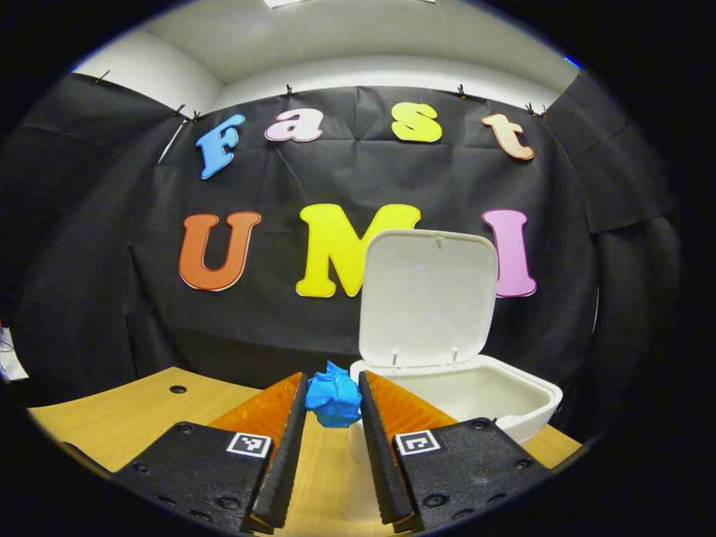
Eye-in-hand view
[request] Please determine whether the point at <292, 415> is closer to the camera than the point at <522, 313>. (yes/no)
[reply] Yes.
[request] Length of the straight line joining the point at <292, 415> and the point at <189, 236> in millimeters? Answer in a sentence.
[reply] The straight-line distance between the point at <292, 415> and the point at <189, 236> is 764 millimetres.
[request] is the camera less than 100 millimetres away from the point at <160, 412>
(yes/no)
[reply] No.
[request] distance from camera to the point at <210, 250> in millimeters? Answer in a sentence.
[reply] The depth of the point at <210, 250> is 625 millimetres.
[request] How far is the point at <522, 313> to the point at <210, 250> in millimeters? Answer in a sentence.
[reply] A string stretched from the point at <522, 313> to the point at <210, 250> would measure 934 millimetres.
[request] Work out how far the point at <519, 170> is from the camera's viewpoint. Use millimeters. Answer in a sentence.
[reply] The camera sees the point at <519, 170> at a depth of 619 millimetres.
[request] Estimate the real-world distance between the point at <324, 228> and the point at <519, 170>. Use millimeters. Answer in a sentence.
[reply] Measured in 3D, the distance from the point at <324, 228> to the point at <519, 170> is 708 millimetres.
